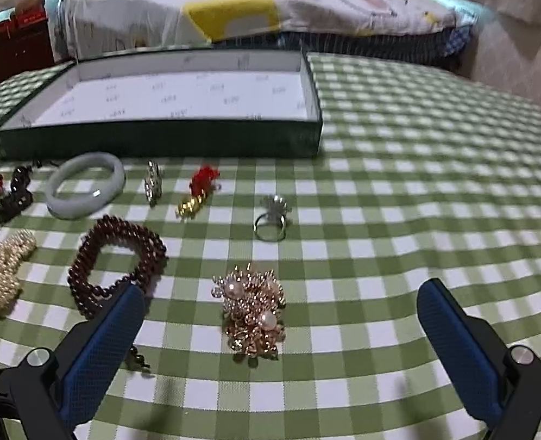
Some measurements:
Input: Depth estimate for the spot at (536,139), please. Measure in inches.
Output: ~12.5 in
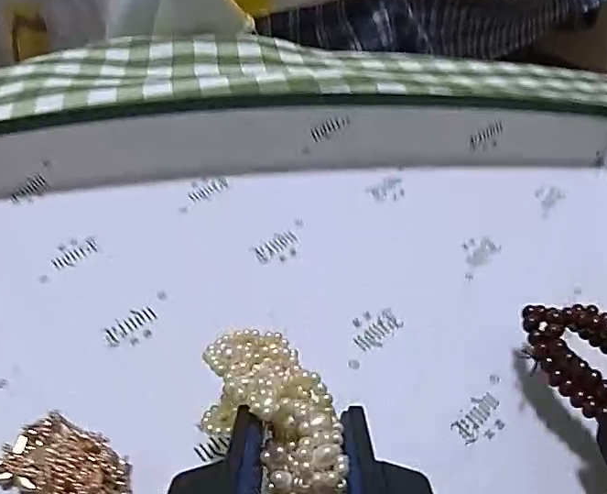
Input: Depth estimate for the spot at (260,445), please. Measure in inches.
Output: ~4.2 in
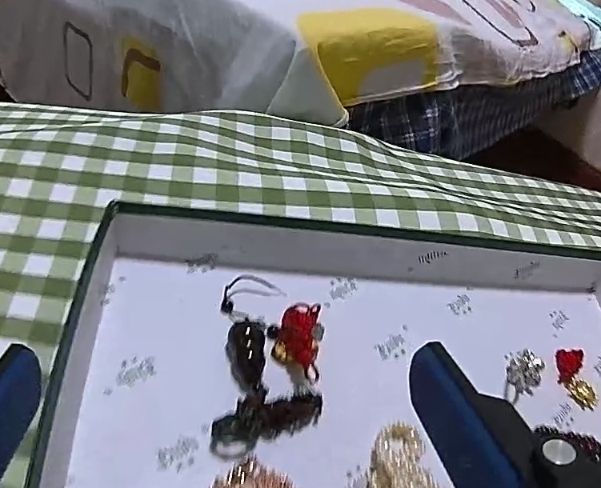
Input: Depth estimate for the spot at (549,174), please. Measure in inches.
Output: ~59.2 in
